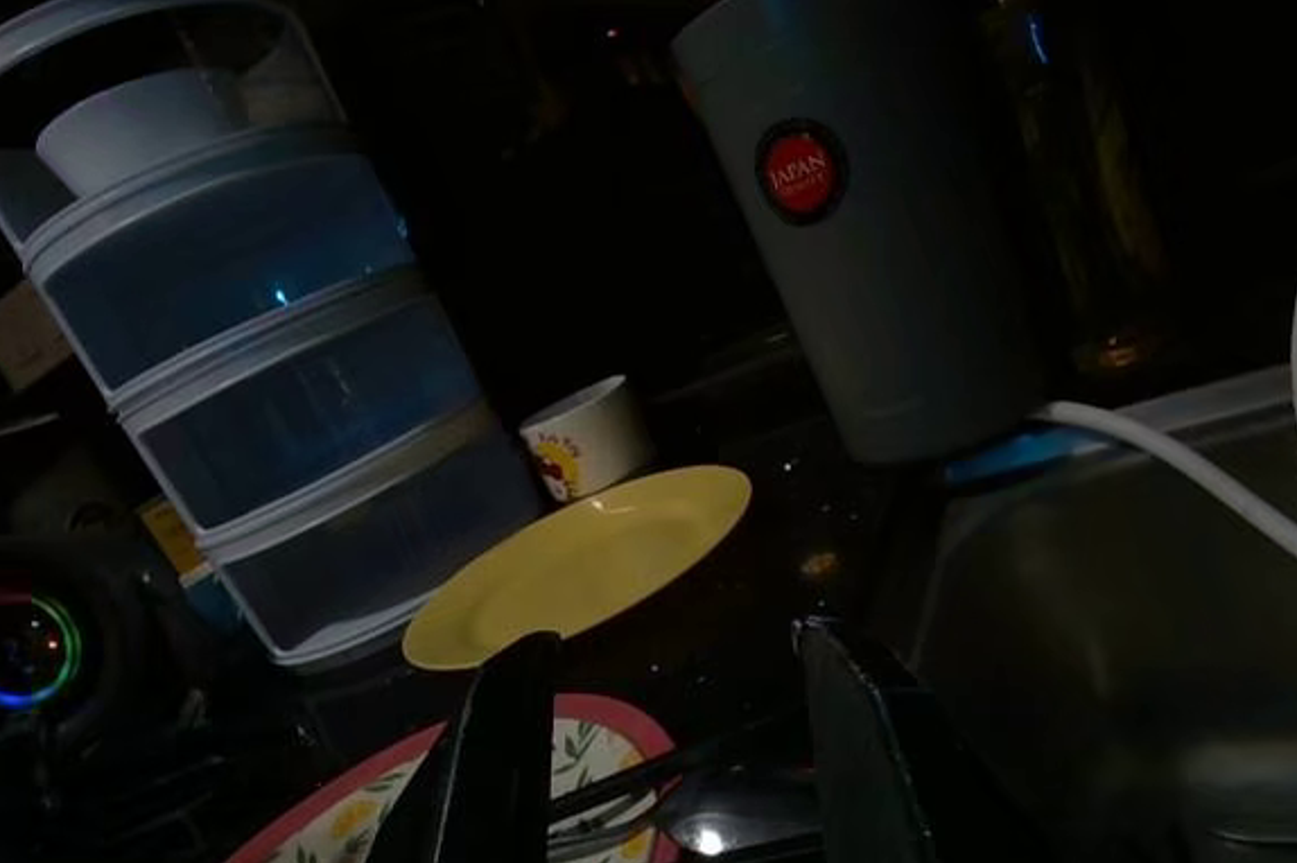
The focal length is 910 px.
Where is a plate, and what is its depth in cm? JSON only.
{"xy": [617, 545], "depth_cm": 56.0}
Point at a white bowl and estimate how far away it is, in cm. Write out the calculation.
Position in the image: (136, 125)
Opposite edges: (48, 165), (233, 82)
Span in the image = √((233 - 48)² + (165 - 82)²) = 203 px
Actual span ≈ 12.1 cm
Depth = focal length · actual span / span in the image = 910 · 12.1 / 203 = 54.2 cm
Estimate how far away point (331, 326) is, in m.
0.560
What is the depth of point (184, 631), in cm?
60.6
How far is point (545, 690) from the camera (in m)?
0.096
